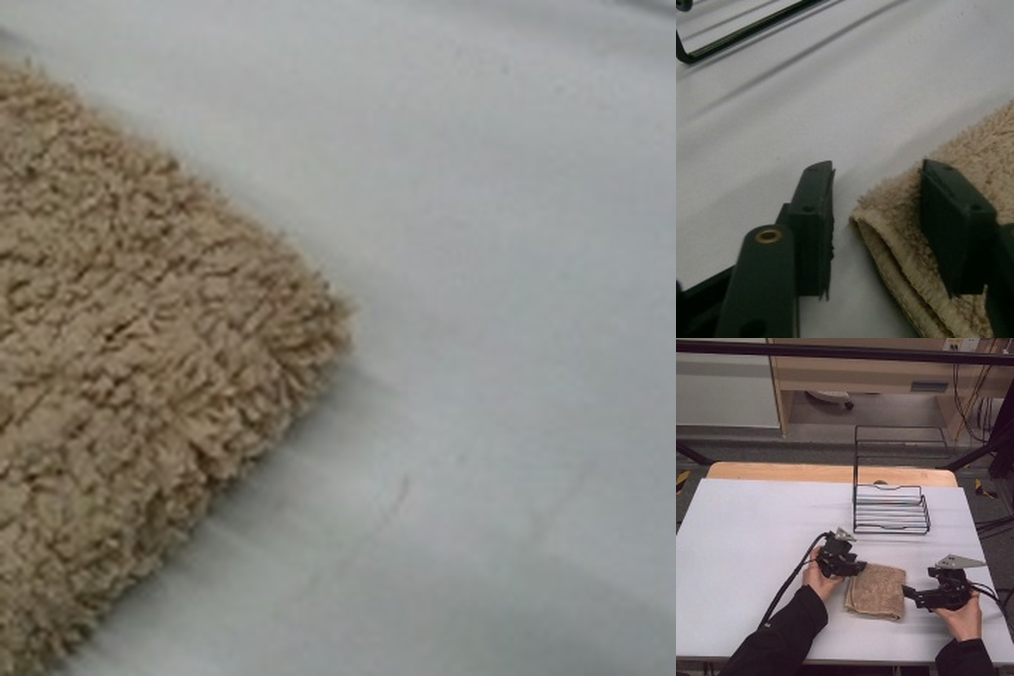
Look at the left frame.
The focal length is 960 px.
Tell me how far into the scene pixel (612, 199) sits, measured from the camera. Roughly is fine.
Roughly 17 centimeters from the viewpoint.
I need to know if pixel (568, 554) is closer than 5.8 centimeters to the camera.
no
what depth is pixel (147, 660) at
Roughly is fine.
Pixel (147, 660) sits about 13 centimeters away.
From the camera, how far is pixel (397, 301)? Roughly is fine.
I'd estimate 16 centimeters.
